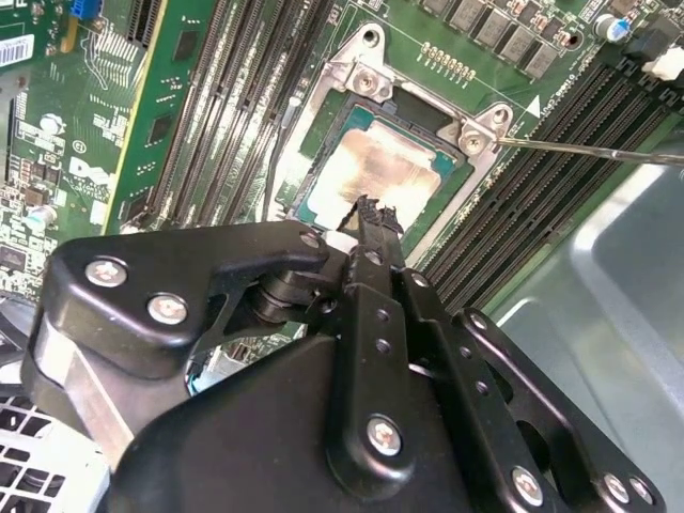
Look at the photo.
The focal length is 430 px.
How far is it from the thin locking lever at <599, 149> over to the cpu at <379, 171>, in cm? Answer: 7.3 cm
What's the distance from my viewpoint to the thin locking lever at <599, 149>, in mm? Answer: 117 mm
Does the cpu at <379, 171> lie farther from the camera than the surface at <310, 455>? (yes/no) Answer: yes
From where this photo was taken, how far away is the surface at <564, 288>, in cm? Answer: 18.2 cm
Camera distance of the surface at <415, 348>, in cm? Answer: 10.4 cm
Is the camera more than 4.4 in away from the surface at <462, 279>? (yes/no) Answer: yes
